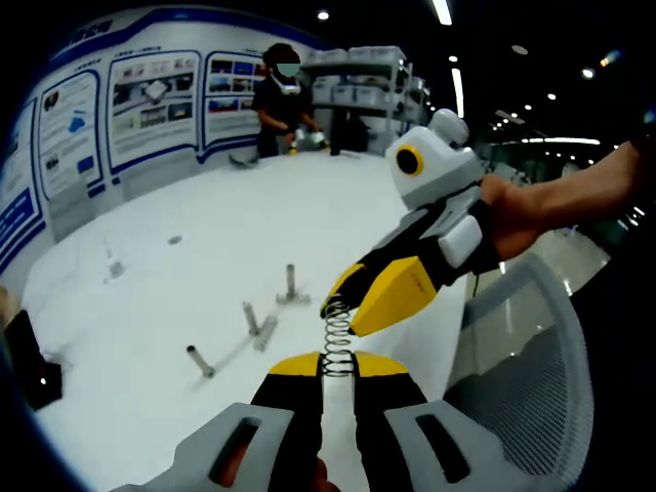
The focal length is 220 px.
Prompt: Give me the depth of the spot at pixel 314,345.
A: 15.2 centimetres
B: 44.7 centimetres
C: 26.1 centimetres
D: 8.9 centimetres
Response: C

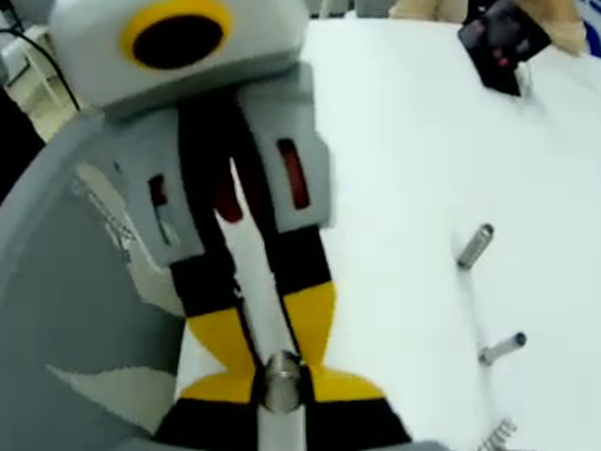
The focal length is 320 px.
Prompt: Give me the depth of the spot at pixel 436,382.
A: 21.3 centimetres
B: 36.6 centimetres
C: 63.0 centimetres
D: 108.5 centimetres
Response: A

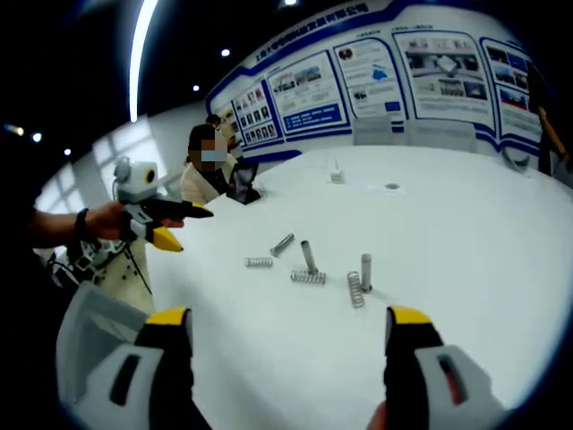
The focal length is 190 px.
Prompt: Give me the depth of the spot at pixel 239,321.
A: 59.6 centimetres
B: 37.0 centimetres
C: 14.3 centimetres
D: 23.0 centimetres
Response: D

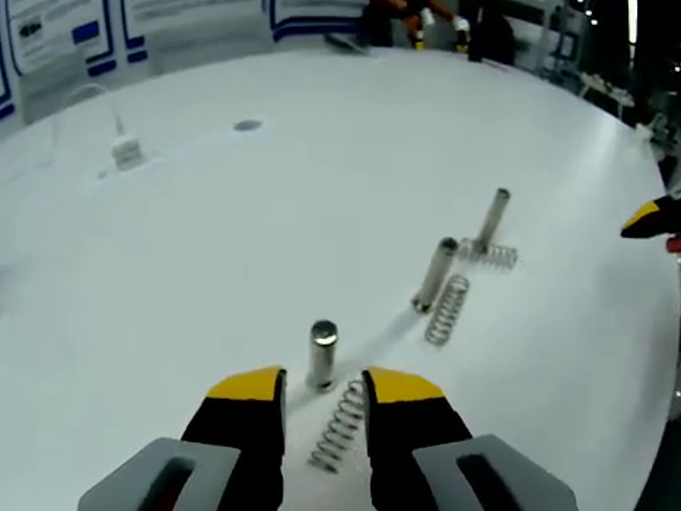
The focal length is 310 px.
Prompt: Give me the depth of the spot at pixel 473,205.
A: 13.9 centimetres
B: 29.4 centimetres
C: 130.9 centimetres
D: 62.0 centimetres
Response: B

